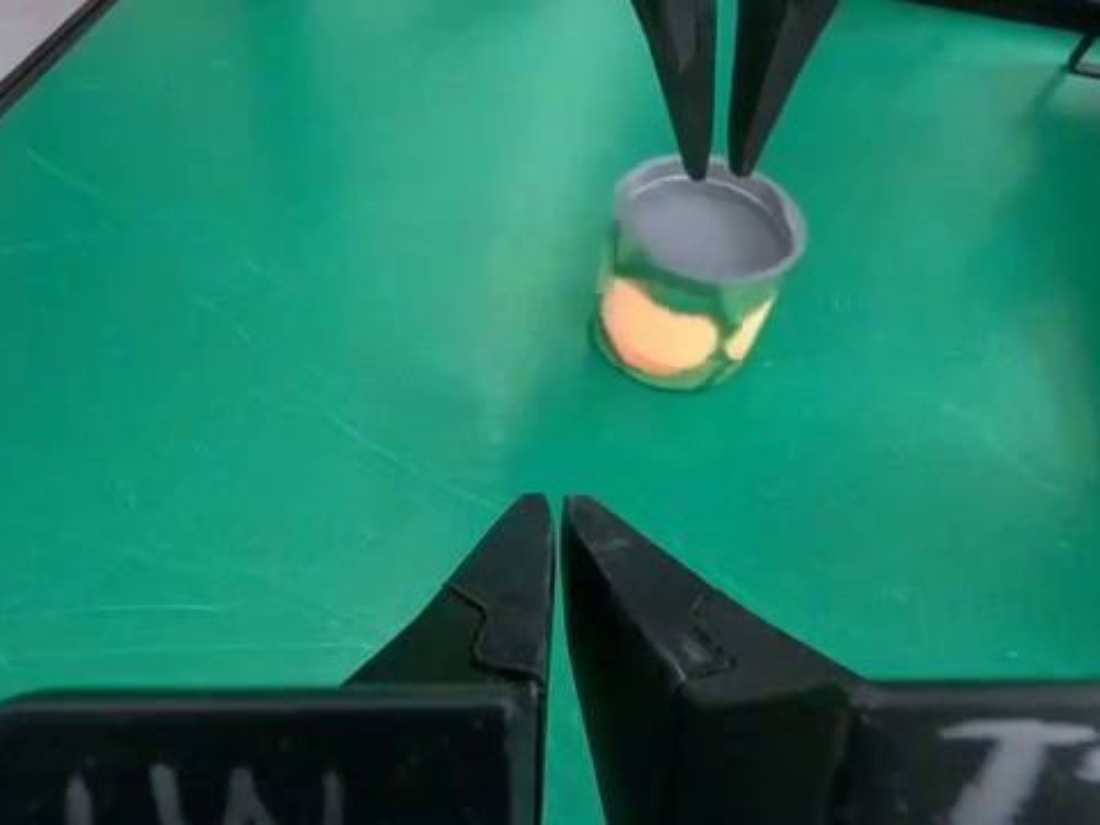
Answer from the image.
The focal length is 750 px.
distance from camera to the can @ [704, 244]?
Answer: 0.241 m.
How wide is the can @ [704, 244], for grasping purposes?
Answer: 0.058 m.
